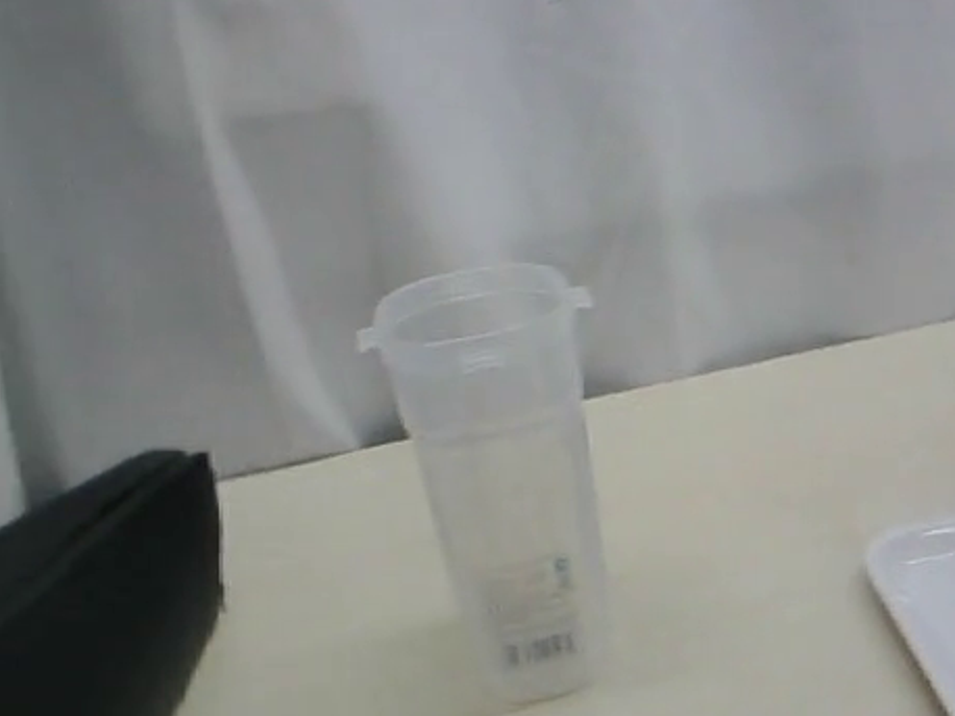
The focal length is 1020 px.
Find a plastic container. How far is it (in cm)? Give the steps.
Position in the image: (497, 481)
Edge pixels: (471, 270), (494, 685)
Size in pixels = sqrt((494 - 471)^2 + (685 - 270)^2) = 416 px
True size: about 17.2 cm
Distance = focal length * true size / size in pixels = 1020 * 17.2 / 416 = 42.2 cm
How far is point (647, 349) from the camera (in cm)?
68.1
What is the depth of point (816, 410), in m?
0.628
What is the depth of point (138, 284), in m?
0.591
